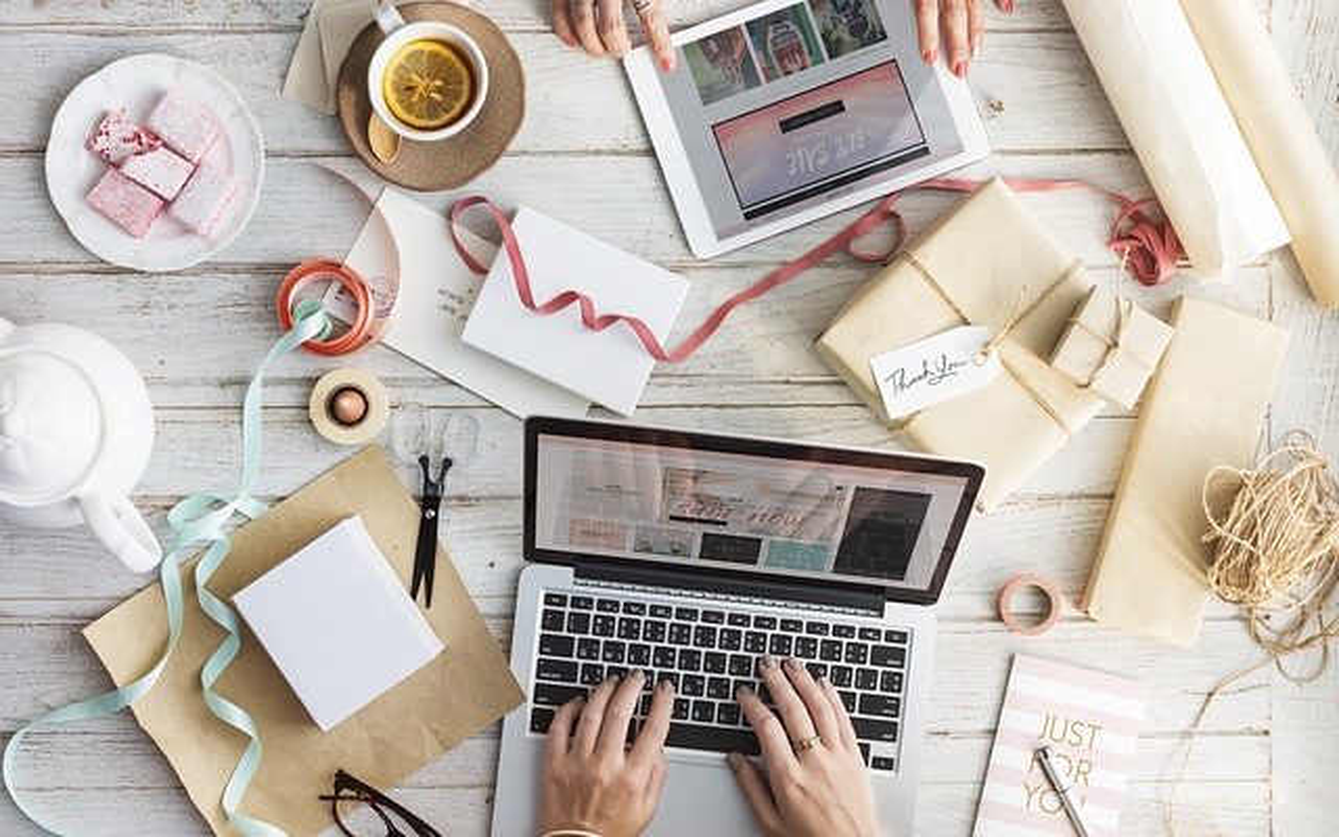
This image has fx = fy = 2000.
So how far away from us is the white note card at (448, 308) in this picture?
1.45 meters
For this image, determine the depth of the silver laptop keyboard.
1.43 meters
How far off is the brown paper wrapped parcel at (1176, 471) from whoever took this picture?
1.45 meters
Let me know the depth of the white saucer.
1.43 meters
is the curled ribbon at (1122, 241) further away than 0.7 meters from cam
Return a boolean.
true
